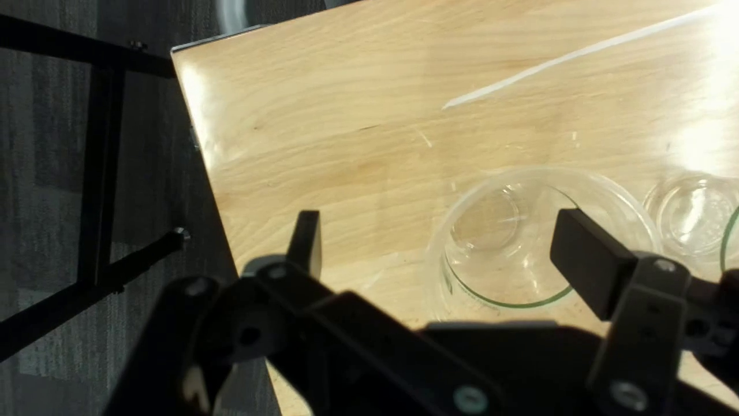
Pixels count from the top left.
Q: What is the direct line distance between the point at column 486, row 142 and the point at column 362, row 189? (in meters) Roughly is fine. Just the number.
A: 0.08
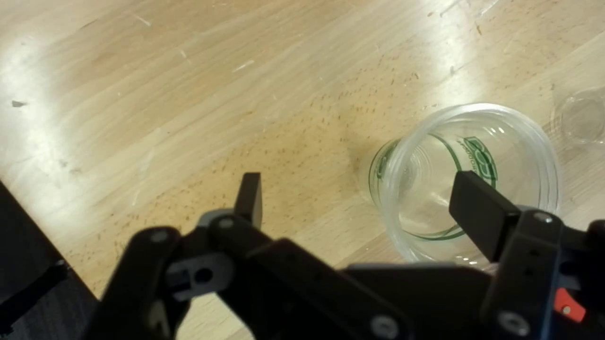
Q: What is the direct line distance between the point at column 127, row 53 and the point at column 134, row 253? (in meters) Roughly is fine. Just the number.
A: 0.21
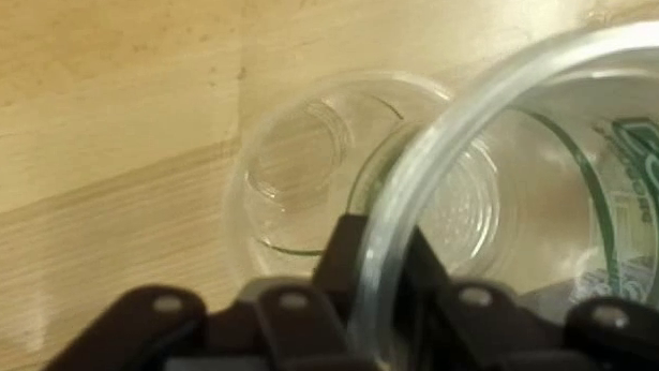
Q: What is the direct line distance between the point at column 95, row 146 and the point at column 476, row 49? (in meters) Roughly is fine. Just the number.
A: 0.18
